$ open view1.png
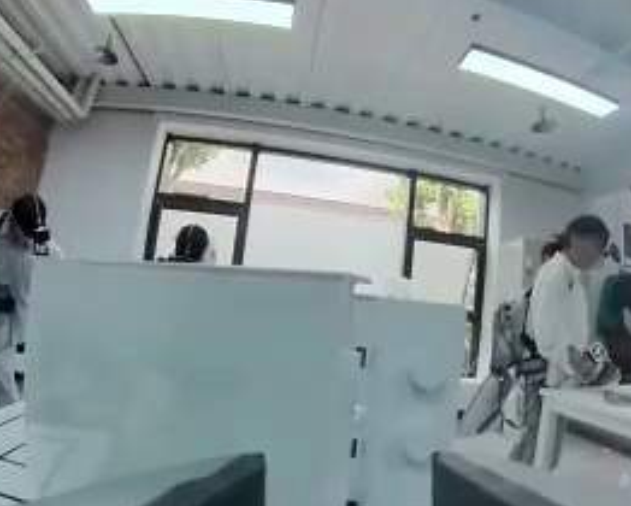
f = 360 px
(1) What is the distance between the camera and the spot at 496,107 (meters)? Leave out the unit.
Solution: 2.84
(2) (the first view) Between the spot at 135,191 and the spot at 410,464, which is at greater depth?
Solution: spot at 135,191
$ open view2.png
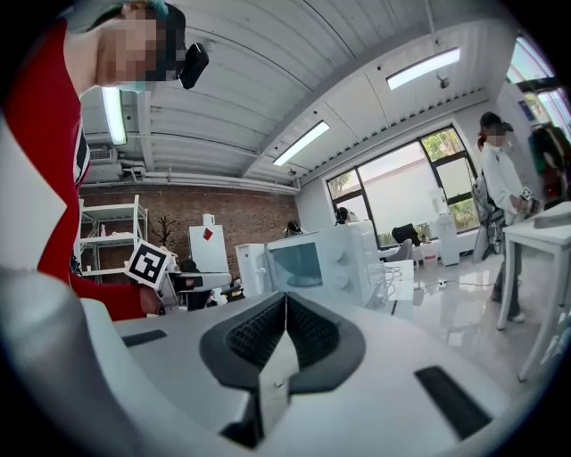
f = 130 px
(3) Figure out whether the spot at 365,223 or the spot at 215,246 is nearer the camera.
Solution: spot at 365,223
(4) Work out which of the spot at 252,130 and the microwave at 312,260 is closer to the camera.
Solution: microwave at 312,260
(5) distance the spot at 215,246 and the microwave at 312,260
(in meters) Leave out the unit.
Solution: 1.89
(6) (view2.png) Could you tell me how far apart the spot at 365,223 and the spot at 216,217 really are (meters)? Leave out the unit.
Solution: 2.76
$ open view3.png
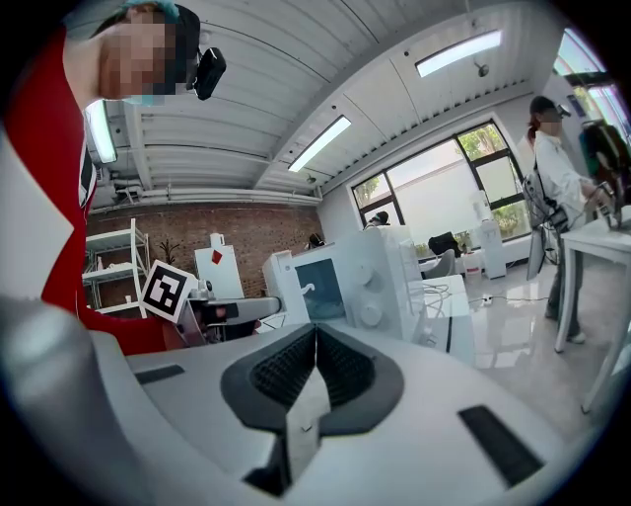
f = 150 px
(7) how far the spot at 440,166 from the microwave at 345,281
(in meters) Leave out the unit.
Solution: 3.38
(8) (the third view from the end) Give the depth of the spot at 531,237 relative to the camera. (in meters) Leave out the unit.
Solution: 3.52
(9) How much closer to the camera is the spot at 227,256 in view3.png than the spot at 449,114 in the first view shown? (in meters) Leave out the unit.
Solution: 1.27
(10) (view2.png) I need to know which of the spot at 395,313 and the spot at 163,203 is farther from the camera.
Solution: spot at 163,203
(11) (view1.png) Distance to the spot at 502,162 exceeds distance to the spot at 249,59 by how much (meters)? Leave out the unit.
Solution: 0.78
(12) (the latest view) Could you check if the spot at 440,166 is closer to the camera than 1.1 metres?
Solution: No
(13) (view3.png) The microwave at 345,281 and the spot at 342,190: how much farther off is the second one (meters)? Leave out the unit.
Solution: 3.15
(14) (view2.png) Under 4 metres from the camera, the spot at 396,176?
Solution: Yes
